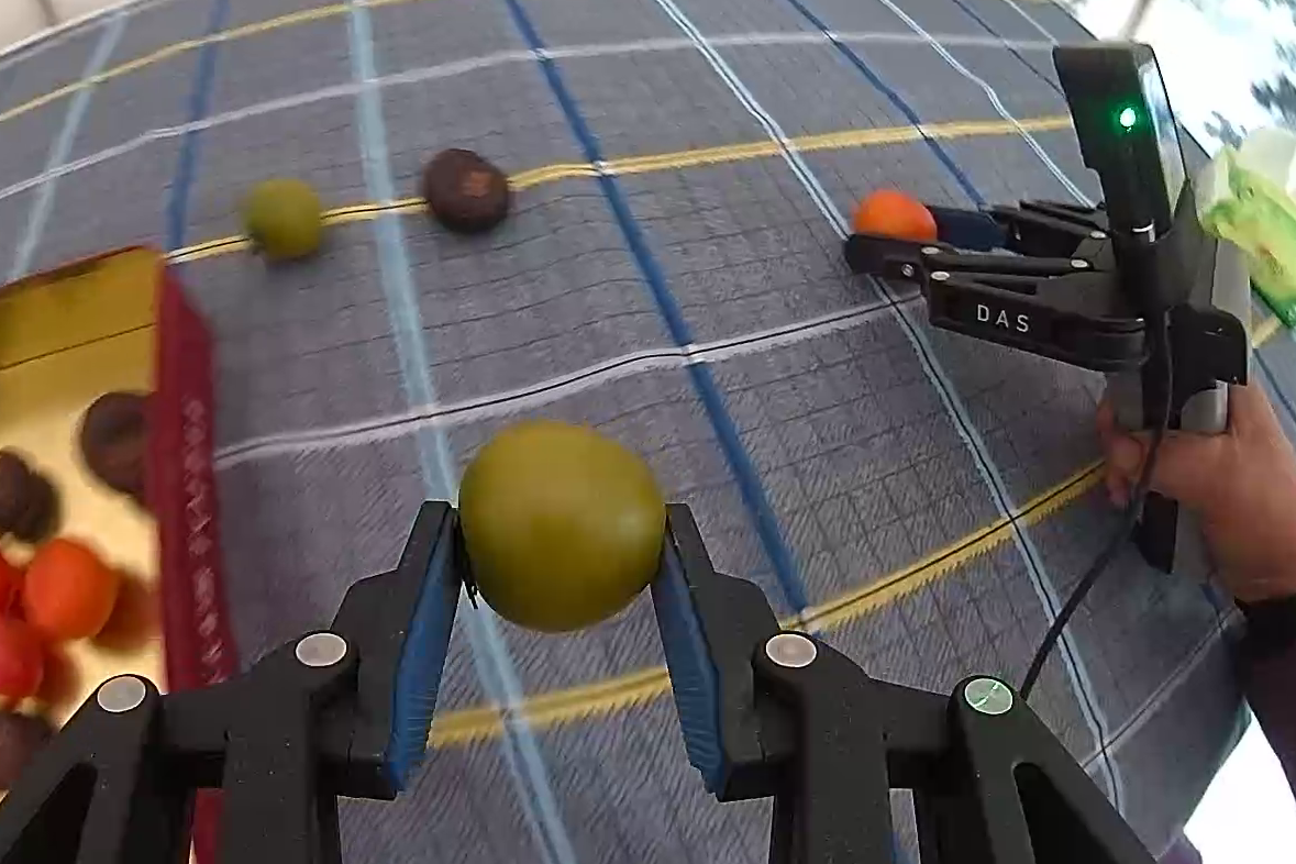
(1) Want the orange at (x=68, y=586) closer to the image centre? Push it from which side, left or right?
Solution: left
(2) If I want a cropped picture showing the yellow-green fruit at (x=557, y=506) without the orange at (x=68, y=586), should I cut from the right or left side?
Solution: left
